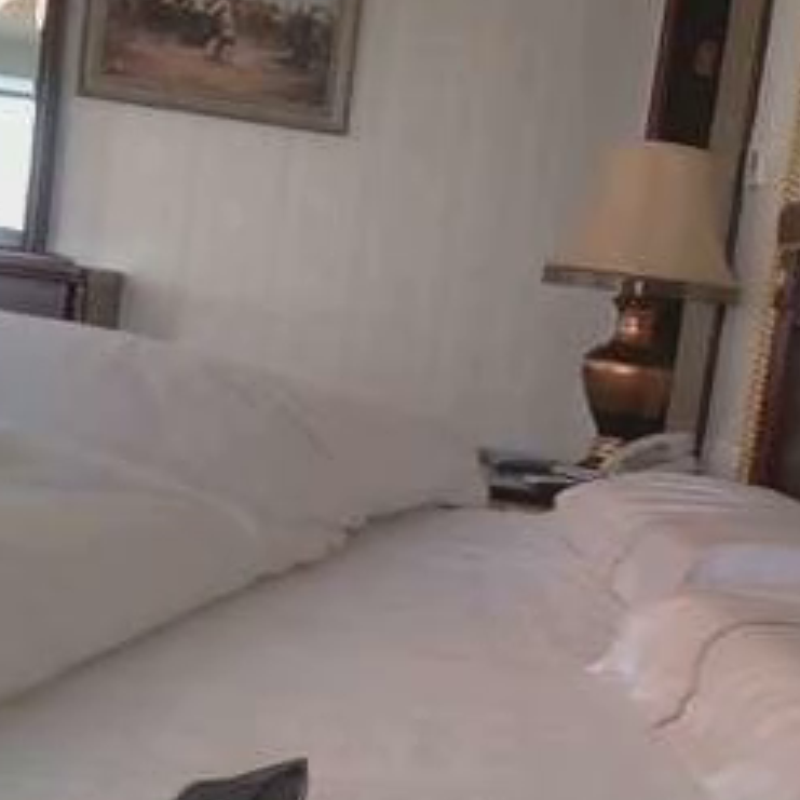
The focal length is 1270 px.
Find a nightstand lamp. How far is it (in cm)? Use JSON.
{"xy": [649, 241], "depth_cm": 265.0}
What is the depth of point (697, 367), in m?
2.932
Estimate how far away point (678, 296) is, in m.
2.779
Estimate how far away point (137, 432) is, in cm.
118.3
